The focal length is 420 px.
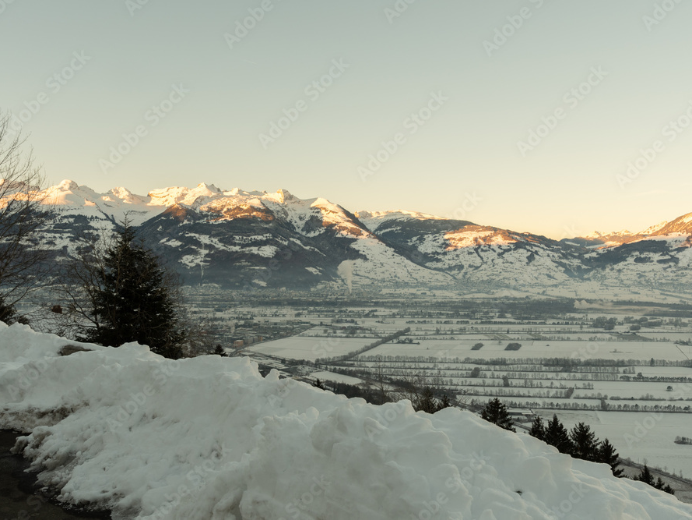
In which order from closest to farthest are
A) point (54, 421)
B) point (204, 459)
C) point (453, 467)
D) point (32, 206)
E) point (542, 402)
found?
1. point (453, 467)
2. point (204, 459)
3. point (54, 421)
4. point (32, 206)
5. point (542, 402)

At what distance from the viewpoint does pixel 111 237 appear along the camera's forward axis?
1991 cm

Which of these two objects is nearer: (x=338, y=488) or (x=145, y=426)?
(x=338, y=488)

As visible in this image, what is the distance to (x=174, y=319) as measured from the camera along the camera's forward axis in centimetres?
1946

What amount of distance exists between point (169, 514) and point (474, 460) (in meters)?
3.87

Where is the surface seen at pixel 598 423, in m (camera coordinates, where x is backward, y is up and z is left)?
(-47.61, -18.70, -28.92)

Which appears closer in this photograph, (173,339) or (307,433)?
(307,433)

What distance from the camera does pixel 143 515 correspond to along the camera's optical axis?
5509 mm

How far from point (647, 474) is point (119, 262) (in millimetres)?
31132

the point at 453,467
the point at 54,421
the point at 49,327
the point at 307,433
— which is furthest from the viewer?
the point at 49,327

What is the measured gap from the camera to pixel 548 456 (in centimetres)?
520

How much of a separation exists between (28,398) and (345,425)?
25.1 ft

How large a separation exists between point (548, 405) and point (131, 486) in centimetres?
5696

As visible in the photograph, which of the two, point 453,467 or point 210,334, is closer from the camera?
point 453,467

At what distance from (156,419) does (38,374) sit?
11.8 feet

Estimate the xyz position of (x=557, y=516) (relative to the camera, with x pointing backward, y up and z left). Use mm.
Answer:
(-4355, -2677, -2213)

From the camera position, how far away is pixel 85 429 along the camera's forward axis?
744 cm

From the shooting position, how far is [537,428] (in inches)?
1169

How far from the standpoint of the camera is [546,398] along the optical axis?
56182 millimetres

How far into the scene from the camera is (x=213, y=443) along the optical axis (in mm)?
6583

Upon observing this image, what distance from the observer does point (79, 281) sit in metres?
21.3

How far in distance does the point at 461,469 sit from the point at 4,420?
8.73 meters

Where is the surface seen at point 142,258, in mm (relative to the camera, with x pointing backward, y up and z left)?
(-18876, 61, 9125)
